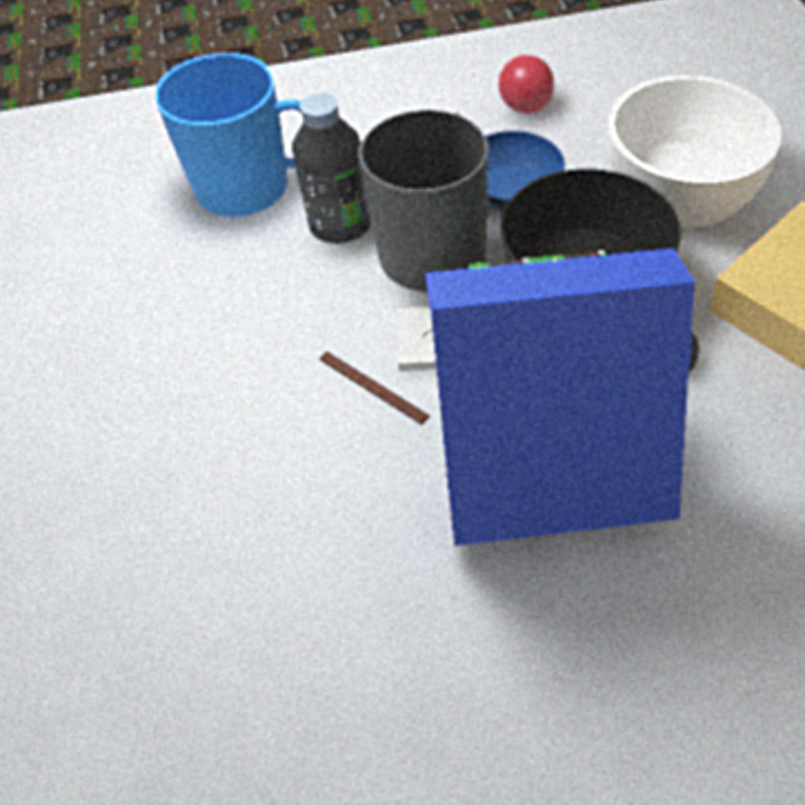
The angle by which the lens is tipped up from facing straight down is 36°.
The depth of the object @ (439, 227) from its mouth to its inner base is 11.1 cm.
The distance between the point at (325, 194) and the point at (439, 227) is 11.6 cm.
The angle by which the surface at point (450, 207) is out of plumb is 1°.
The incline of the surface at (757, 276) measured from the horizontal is 0°.
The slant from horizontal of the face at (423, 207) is 89°.
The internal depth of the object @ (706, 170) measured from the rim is 6.1 cm.
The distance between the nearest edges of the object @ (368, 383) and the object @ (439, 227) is 9.0 cm.
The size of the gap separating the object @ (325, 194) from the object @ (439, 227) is 1.5 cm.
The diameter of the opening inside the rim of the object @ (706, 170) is 13.8 cm.
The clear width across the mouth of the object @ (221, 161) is 9.5 cm.
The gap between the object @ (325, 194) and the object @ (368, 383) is 12.3 cm.
